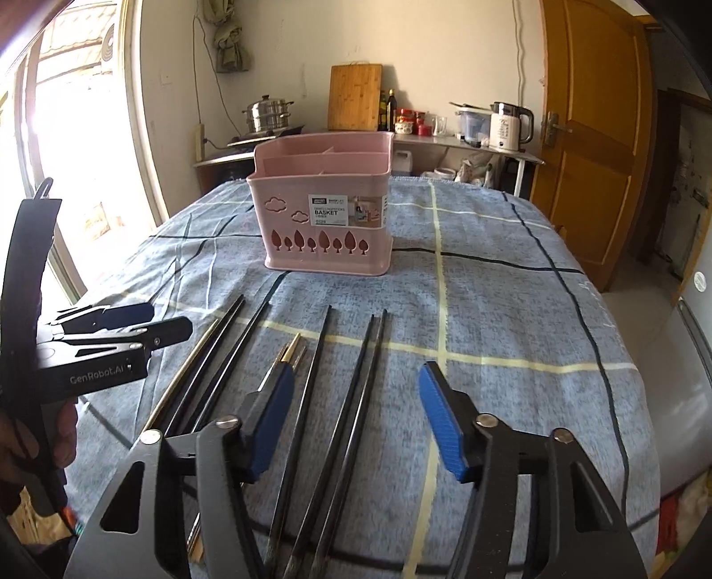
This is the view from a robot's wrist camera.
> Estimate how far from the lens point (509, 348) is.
20.0 centimetres
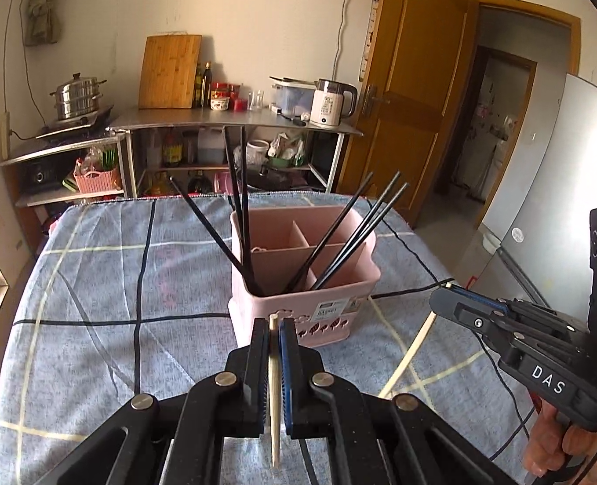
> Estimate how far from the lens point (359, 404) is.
6.7 centimetres
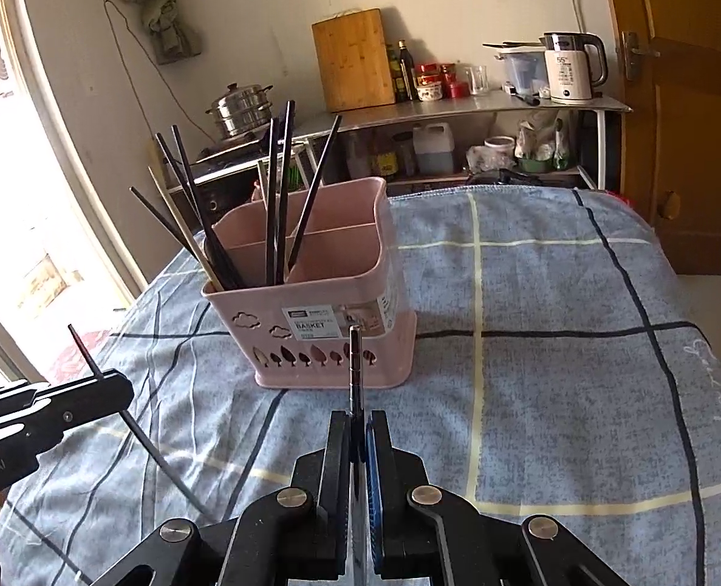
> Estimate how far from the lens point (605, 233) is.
38.5 centimetres
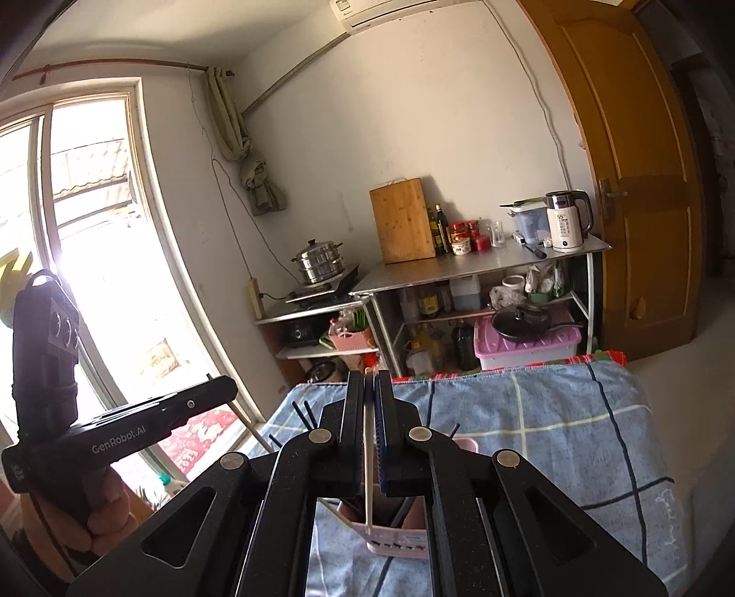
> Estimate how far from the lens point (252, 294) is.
153.5 centimetres
